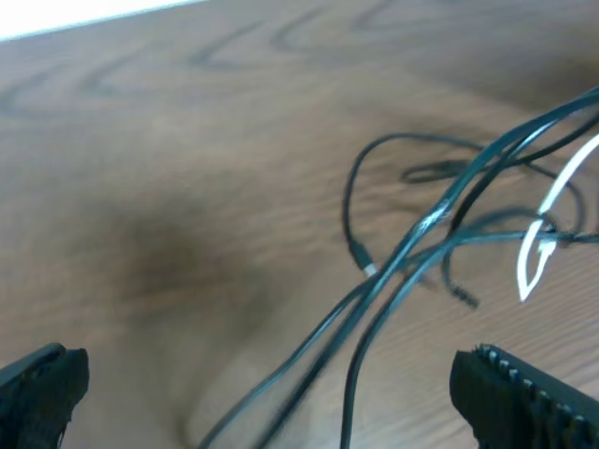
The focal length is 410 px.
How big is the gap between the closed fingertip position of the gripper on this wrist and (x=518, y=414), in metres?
0.051

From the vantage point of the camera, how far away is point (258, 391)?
0.919 ft

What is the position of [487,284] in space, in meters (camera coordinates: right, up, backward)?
(0.153, -0.050, -0.342)

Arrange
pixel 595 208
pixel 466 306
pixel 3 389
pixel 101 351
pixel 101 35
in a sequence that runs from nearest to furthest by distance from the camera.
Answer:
pixel 3 389 → pixel 101 351 → pixel 466 306 → pixel 595 208 → pixel 101 35

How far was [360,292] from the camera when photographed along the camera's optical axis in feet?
1.062

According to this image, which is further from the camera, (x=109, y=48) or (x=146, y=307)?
(x=109, y=48)

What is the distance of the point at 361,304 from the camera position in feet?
1.047

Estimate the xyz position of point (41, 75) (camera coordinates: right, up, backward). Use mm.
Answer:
(-257, 149, -385)

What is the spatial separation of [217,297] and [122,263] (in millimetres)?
80

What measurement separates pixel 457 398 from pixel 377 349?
0.712ft

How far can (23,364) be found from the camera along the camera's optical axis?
0.241 ft

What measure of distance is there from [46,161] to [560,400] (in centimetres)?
39.0

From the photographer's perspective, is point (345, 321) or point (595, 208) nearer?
point (345, 321)

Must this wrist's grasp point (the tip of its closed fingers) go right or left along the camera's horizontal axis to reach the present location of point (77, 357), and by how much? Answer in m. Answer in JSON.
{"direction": "left", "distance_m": 0.042}

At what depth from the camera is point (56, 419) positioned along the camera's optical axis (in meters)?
0.078

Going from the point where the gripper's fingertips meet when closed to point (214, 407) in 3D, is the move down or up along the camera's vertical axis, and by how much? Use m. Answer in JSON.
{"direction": "down", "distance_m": 0.090}

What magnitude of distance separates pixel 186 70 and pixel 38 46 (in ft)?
0.519

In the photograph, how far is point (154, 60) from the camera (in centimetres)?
41.3

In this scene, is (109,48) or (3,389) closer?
(3,389)

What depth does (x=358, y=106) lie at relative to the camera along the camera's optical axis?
0.416 meters

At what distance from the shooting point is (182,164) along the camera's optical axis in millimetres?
358

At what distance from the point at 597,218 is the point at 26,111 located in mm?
540

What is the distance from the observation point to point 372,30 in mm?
476

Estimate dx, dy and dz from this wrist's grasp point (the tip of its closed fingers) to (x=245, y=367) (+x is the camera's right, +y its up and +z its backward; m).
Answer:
(-0.032, -0.068, -0.191)

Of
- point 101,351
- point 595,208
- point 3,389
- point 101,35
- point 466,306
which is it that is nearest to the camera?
point 3,389

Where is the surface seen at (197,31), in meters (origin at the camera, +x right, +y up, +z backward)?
(-0.113, 0.214, -0.441)

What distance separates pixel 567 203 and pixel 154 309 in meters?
0.378
